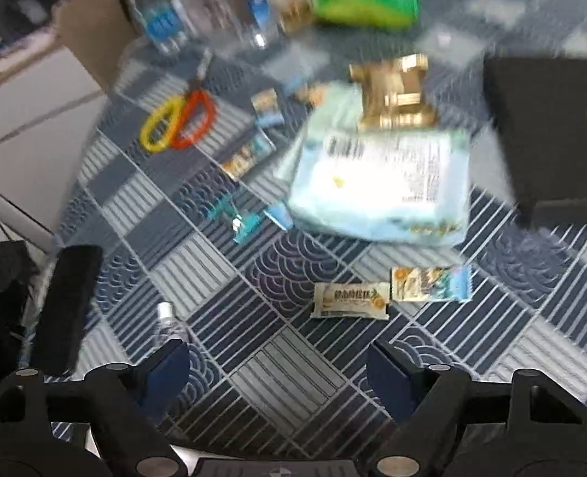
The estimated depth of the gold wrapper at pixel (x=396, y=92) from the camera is 39 cm.
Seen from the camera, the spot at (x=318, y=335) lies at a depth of 34 cm.
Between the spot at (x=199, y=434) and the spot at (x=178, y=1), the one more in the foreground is the spot at (x=199, y=434).
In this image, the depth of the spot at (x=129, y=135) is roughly 55 cm.
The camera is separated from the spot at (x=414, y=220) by 32 cm.
